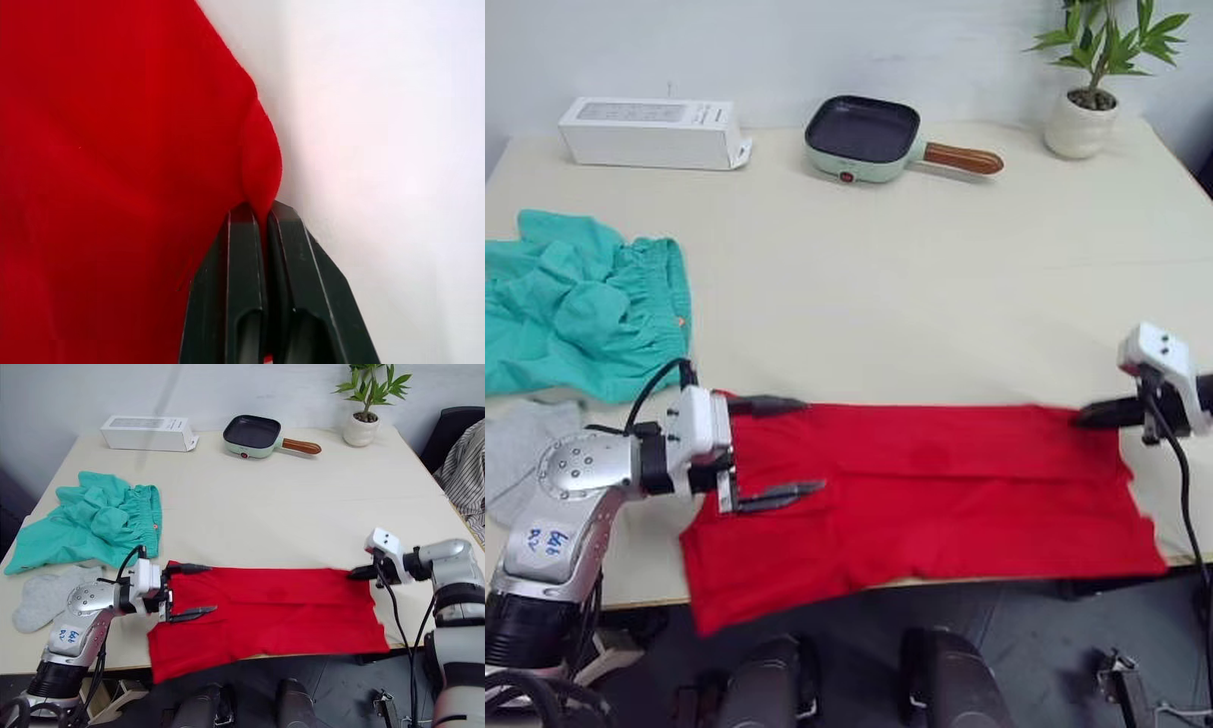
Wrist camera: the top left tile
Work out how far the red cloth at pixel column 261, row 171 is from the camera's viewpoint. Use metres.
0.092 m
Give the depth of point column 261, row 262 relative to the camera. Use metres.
0.064 m
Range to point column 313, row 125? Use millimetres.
101 mm
